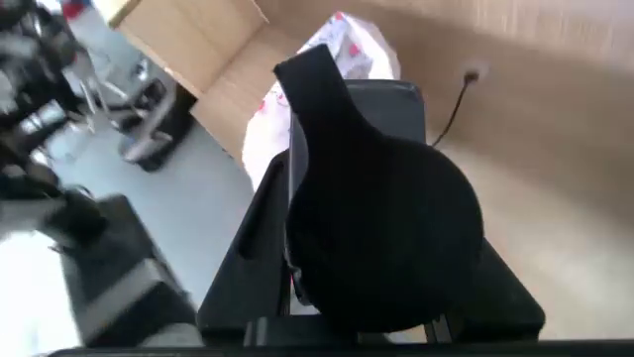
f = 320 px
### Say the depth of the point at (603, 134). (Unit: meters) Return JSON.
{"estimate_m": 0.457}

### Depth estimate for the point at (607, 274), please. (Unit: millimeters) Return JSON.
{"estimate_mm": 385}

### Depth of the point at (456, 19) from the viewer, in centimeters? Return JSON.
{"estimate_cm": 60.4}

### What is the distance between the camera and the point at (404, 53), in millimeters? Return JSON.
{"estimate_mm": 670}

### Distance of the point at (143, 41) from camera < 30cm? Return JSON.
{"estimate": false}

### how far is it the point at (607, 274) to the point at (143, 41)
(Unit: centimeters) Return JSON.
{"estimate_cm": 95.6}

